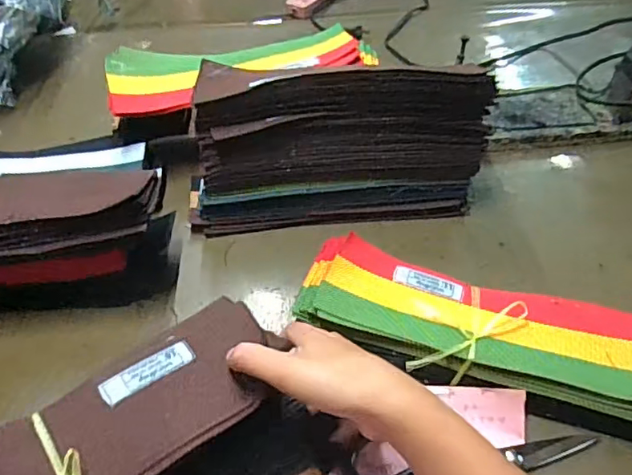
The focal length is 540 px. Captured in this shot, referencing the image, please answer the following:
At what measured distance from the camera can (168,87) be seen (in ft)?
1.966

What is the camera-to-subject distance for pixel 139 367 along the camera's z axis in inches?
14.56

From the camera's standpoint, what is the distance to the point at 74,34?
0.942 metres

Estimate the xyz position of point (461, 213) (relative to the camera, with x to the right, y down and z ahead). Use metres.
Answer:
(0.159, -0.027, 0.589)

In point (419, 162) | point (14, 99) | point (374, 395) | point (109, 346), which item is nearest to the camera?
point (374, 395)

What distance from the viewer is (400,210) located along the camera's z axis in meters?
0.579

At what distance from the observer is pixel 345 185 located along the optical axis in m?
0.562

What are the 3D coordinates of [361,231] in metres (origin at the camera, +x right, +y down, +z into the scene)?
(0.049, -0.006, 0.579)

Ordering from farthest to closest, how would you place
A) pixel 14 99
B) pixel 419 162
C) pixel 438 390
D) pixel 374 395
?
pixel 14 99 > pixel 419 162 > pixel 438 390 > pixel 374 395

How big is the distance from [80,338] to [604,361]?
0.439 metres

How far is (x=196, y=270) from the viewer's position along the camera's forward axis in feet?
1.773

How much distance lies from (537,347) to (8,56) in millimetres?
699

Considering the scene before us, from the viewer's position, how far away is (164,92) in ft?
1.958

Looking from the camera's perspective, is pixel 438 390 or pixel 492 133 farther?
pixel 492 133

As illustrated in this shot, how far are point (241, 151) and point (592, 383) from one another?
364 mm

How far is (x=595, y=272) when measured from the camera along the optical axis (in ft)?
1.766

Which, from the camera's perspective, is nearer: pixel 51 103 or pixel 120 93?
pixel 120 93

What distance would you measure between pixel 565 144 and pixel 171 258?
19.31 inches

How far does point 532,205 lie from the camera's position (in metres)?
0.600

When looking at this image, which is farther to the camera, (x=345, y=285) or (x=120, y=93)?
(x=120, y=93)

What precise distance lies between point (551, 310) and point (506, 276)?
8.6cm

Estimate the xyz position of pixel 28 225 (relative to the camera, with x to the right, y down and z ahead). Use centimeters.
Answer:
(-23.2, -1.0, 43.4)

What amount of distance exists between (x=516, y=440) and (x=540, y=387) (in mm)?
44
